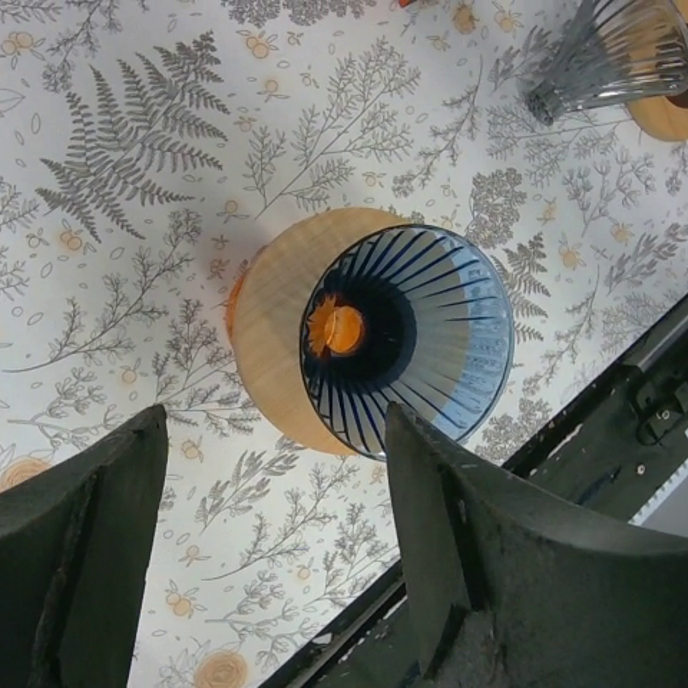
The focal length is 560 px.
Q: Euclidean distance, fingertips → the wooden disc @ (281, 280)? Roughly is fine. Say it as you would aloud.
A: Five inches
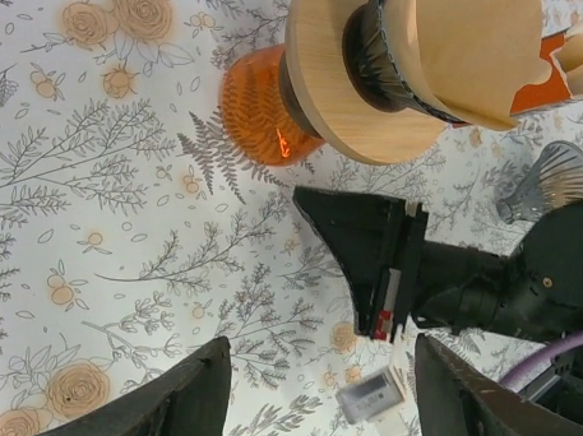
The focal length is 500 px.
Q: Euclidean distance, fingertips → the brown paper coffee filter @ (477, 21)? Roughly is fine. Say it as you would aloud.
A: Eight inches
